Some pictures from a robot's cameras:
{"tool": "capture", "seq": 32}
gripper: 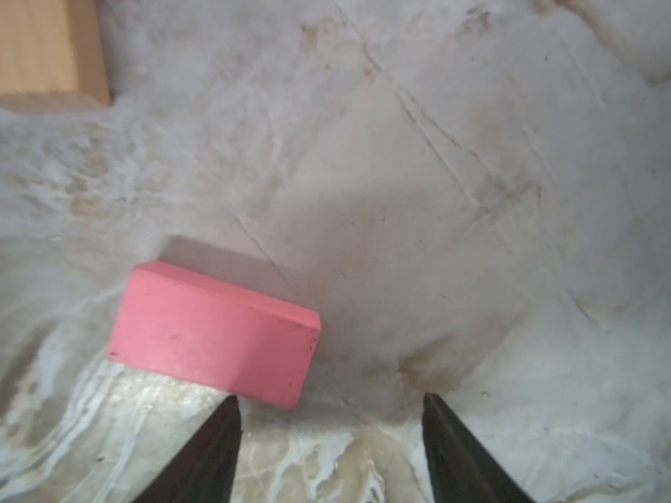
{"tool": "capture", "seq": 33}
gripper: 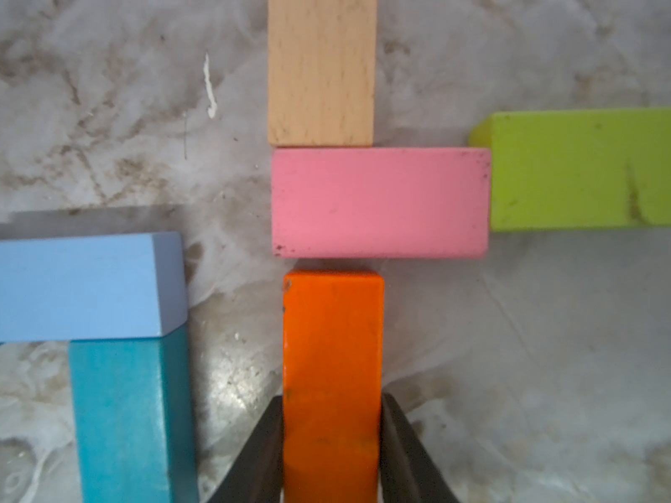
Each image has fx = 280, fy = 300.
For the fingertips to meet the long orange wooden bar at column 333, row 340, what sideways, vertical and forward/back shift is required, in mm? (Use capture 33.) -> left: 0, up: 31, back: 1
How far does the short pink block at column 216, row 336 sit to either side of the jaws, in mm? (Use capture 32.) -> left: 37
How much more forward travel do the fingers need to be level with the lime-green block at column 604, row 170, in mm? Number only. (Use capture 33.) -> 15
